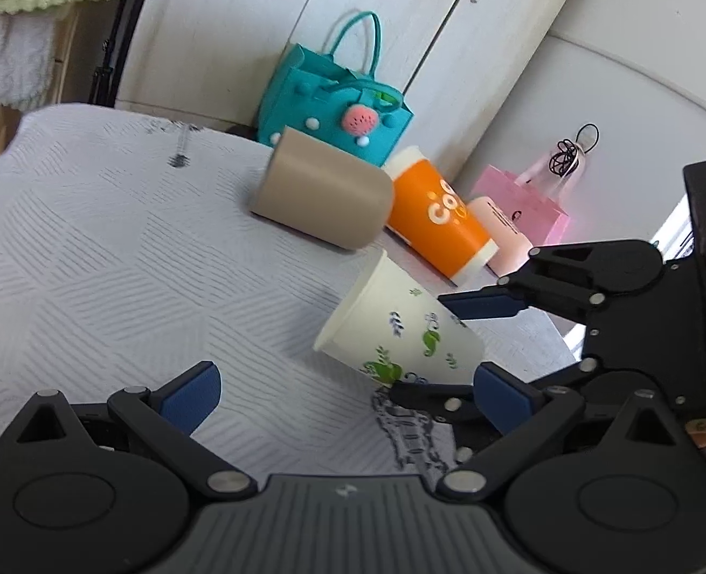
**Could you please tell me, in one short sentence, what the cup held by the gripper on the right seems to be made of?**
It seems to be made of paper.

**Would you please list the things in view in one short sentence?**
There are several cups, two bags and black gripper parts around a table with a patterned cloth.

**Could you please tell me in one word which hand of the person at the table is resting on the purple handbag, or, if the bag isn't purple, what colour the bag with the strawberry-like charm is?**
Teal

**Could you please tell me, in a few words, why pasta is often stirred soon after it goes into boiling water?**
To stop it sticking together

**Please compute the straight-line distance between the teal handbag seen at (333,101) and the tan cup seen at (323,197). (Unit: centimetres)**
About 52.1 centimeters.

